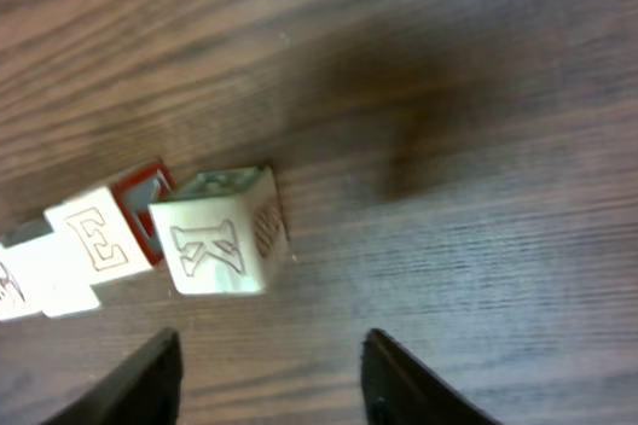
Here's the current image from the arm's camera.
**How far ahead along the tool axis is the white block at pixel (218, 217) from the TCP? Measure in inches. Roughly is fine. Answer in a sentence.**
The approach depth from the fingertips to the white block at pixel (218, 217) is about 1 inch.

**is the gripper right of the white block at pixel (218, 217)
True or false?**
True.

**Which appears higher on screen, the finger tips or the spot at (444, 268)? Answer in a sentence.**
In the image, the spot at (444, 268) appears higher than the finger tips.

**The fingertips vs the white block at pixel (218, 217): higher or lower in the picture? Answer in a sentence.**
The fingertips are lower in the picture.

